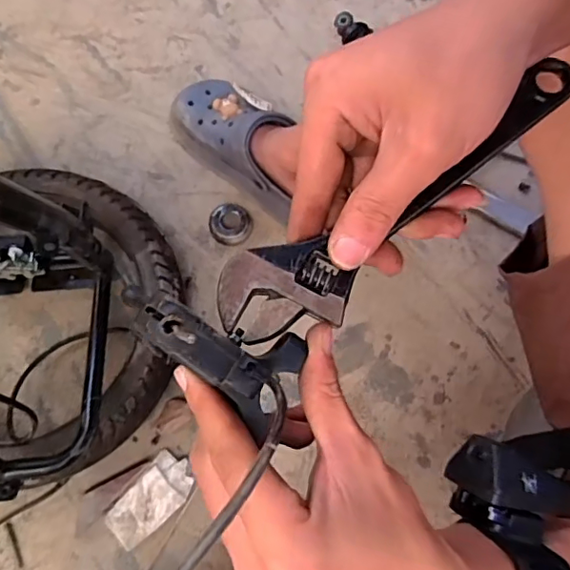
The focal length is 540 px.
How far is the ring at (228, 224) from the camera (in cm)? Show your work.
Edges: (208, 224), (253, 224)
Real size ≈ 5.8 cm
Size in pixels = 253 − 208 = 45 px
Depth = focal length × real size ÷ size in pixels = 540 × 5.8 ÷ 45 = 69.6 cm
